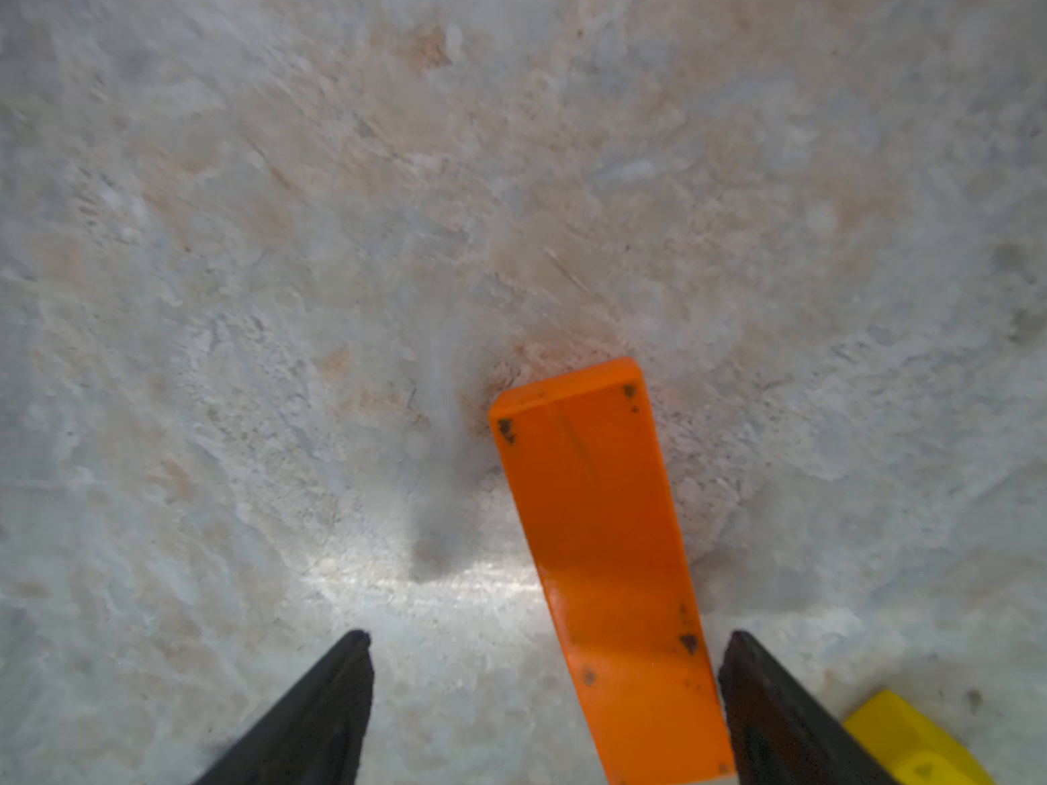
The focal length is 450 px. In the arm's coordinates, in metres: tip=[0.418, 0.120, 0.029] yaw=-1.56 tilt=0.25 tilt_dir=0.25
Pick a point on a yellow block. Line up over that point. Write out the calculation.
Yellow block: pixel (918, 753)
Spot straight below the gripper: (554, 654)
Offset right in the image ≈ 0.077 m
Offset up in the image ≈ -0.019 m
Image right, in the arm's axes = (cos(yaw), sin(yaw)) = (cos(-1.56), sin(-1.56)) = (0.011, -1.000)
Image up, in the arm's axes = (-sin(yaw), cos(yaw)) = (1.000, 0.011)
Move = offset right × image right + offset up × image up = 0.077 × (0.011, -1.000) + (-0.019) × (1.000, 0.011) = (-0.018, -0.077) m
Goal = tip + move = (0.418, 0.120) + (-0.018, -0.077) = (0.400, 0.043) m
Length of the move = √((-0.018)² + (-0.077)²) = 0.079 m
Lined up to begin with (within 0.02 m)? 0.079 ≥ 0.02, so no
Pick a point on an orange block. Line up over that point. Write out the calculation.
Orange block: pixel (573, 426)
Spot straight below the gripper: (554, 654)
Offset right in the image ≈ 0.003 m
Offset up in the image ≈ 0.047 m
Image right, in the arm's axes = (cos(yaw), sin(yaw)) = (cos(-1.56), sin(-1.56)) = (0.011, -1.000)
Image up, in the arm's axes = (-sin(yaw), cos(yaw)) = (1.000, 0.011)
Move = offset right × image right + offset up × image up = 0.003 × (0.011, -1.000) + 0.047 × (1.000, 0.011) = (0.047, -0.002) m
Goal = tip + move = (0.418, 0.120) + (0.047, -0.002) = (0.465, 0.118) m
Length of the move = √(0.047² + (-0.002)²) = 0.047 m
Lined up to begin with (within 0.02 m)? 0.047 ≥ 0.02, so no
